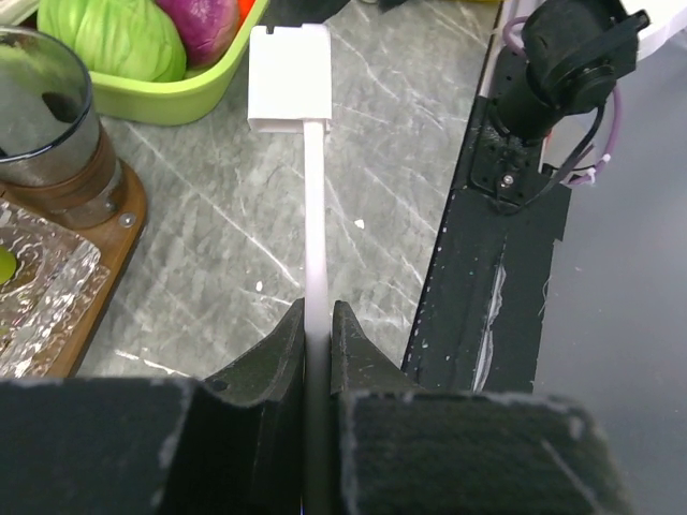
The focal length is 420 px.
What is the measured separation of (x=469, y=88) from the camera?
18.20 inches

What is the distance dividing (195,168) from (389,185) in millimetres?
176

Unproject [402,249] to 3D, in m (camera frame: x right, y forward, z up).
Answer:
(0.054, 0.383, 0.010)

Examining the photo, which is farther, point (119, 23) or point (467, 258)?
point (467, 258)

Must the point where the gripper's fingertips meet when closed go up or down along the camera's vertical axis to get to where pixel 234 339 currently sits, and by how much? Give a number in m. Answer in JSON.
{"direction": "down", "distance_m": 0.044}

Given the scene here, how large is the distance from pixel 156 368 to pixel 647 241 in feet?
1.62

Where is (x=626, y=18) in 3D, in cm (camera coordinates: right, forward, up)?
(20.5, 30.0, 17.4)

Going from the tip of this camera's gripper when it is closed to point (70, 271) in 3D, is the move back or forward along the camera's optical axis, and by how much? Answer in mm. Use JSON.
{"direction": "forward", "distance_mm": 80}

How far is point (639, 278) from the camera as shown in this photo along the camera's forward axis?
1.405 ft

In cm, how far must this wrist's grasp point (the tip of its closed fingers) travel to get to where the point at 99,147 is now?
19.5

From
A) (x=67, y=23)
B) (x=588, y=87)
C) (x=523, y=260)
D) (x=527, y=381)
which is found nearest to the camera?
(x=67, y=23)

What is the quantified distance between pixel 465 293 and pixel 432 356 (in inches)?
2.65

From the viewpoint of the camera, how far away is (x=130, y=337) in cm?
31.2

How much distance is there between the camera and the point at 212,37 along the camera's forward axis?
34.6cm

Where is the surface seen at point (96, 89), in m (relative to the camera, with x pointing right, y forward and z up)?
(-0.177, 0.299, 0.123)

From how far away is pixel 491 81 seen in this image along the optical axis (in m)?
0.47

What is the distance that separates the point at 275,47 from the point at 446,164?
0.34 m

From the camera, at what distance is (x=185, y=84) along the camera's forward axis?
0.973ft

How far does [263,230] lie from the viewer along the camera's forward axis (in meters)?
0.36

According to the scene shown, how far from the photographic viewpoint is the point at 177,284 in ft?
1.09

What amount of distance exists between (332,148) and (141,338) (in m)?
0.23

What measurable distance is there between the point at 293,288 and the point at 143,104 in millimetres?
182

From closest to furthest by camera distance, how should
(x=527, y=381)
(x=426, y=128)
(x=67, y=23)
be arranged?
(x=67, y=23)
(x=527, y=381)
(x=426, y=128)

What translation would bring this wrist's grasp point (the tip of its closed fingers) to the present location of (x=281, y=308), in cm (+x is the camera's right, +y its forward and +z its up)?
(-4.3, 19.4, -2.2)

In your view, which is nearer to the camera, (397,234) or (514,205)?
(397,234)

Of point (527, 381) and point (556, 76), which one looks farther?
point (527, 381)

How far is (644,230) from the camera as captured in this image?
45.0 centimetres
